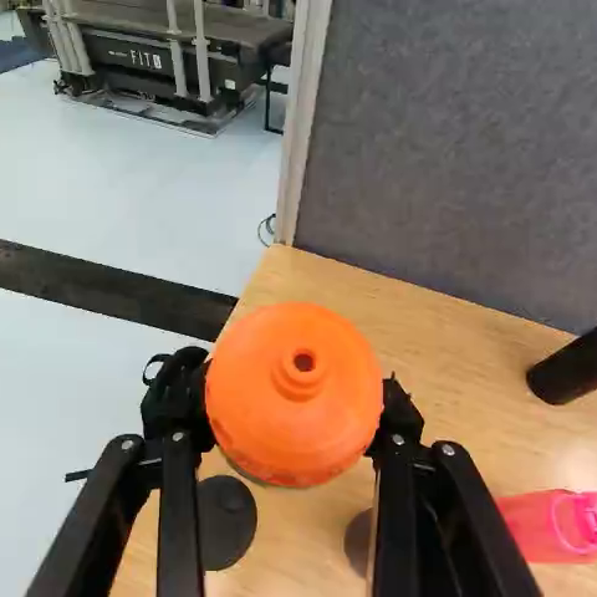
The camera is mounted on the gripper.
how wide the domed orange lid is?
Roughly 6.9 cm.
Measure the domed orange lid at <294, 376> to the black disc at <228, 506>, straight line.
Roughly 34.4 cm.
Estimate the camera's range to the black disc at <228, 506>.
Roughly 35.9 cm.
